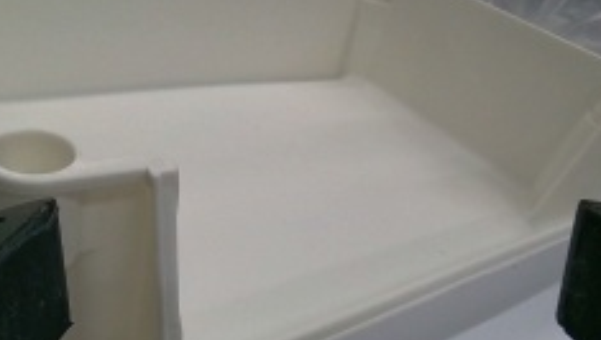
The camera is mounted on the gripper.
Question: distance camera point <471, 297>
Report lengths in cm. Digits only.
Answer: 23.6

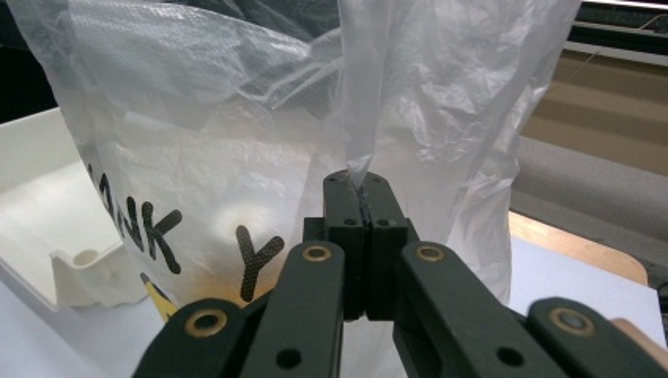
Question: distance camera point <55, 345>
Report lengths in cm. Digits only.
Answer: 27.8

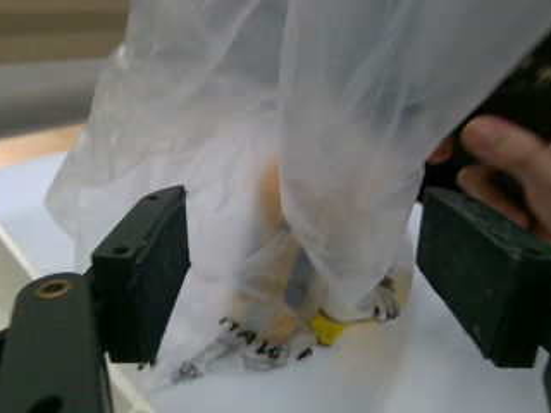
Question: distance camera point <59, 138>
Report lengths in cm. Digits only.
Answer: 45.1

